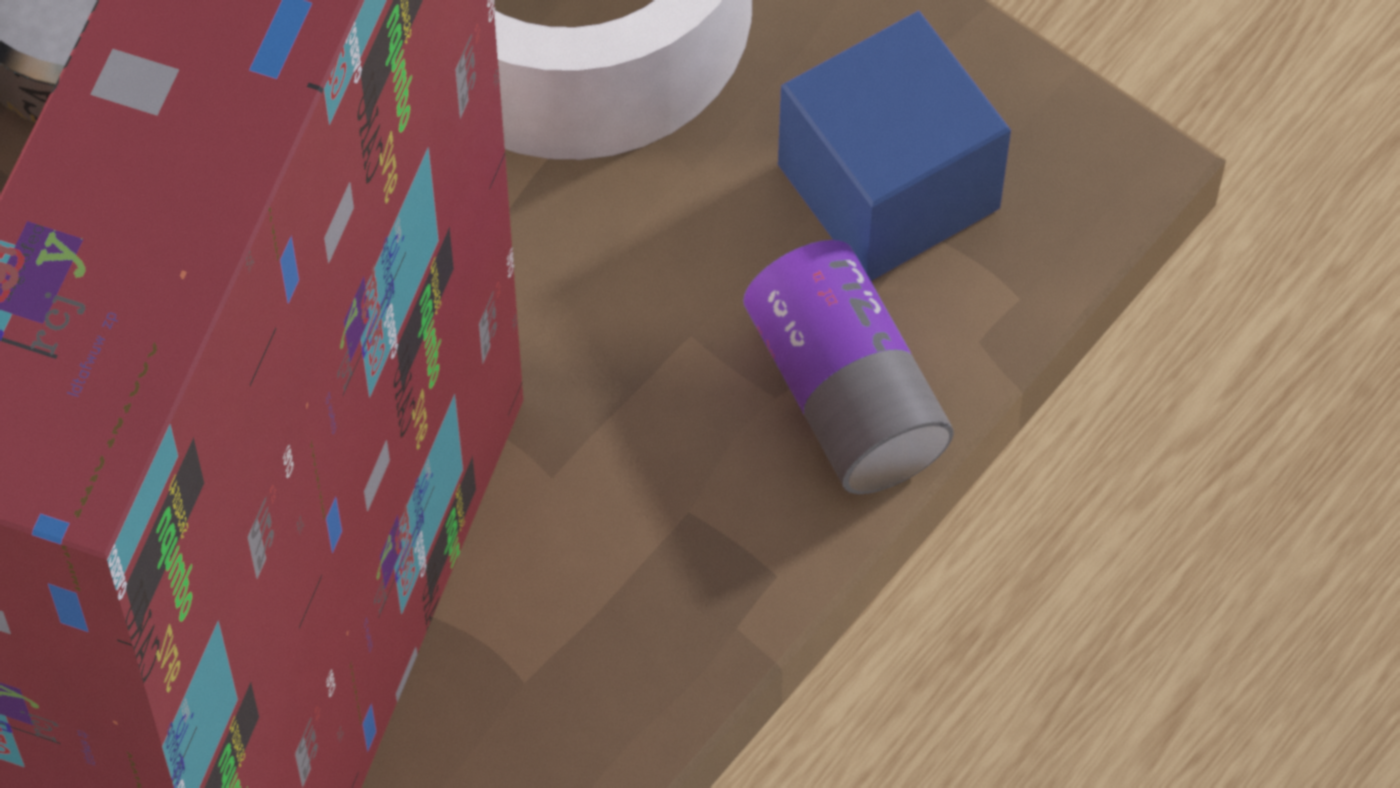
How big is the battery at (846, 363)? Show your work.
Actual span ~ 6.8 cm
Opposite edges: (786, 255), (909, 477)
Span in the image = sqrt((909 - 786)**2 + (477 - 255)**2) = 254 px
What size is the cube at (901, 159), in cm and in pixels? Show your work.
Actual span ~ 6.1 cm
Opposite edges: (841, 52), (945, 238)
Span in the image = sqrt((945 - 841)**2 + (238 - 52)**2) = 213 px
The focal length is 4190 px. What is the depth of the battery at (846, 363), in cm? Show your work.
Depth = focal length * actual span / span in the image = 4190 * 6.8 / 254 = 112.2 cm
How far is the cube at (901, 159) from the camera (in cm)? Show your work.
Depth = focal length * actual span / span in the image = 4190 * 6.1 / 213 = 120.0 cm
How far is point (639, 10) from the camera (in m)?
1.137
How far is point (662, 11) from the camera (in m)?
1.136
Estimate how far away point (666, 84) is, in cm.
115.0
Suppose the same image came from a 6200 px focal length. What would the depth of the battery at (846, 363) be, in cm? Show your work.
Depth = focal length * actual span / span in the image = 6200 * 6.8 / 254 = 166.0 cm
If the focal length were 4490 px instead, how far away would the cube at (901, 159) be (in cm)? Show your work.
Depth = focal length * actual span / span in the image = 4490 * 6.1 / 213 = 128.6 cm
